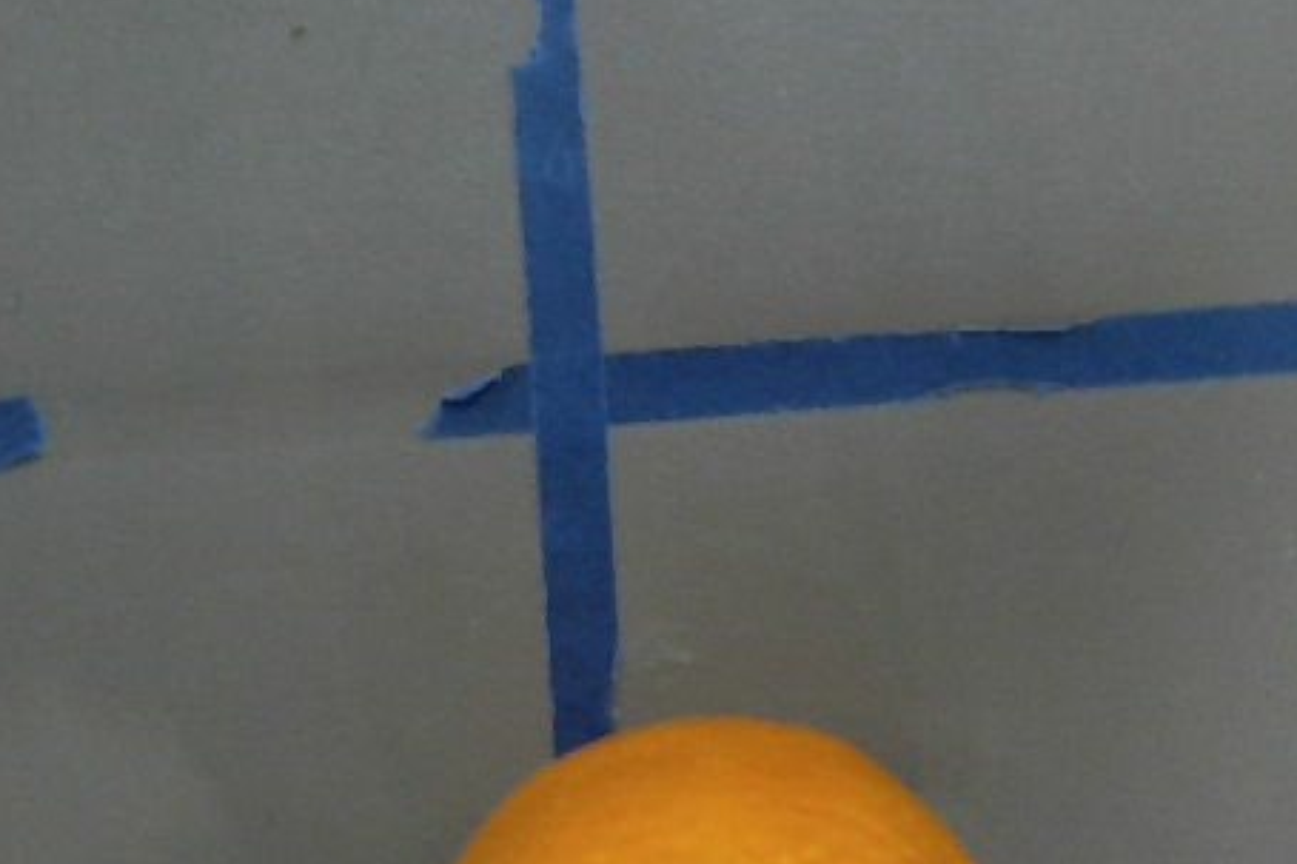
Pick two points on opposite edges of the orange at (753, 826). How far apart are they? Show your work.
Real span ≈ 5.3 cm
Edge pixels: (480, 826), (947, 826)
Span in pixels = 947 − 480 = 467 px
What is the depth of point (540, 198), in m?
0.18
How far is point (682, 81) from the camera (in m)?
0.18
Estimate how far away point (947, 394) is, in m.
0.18
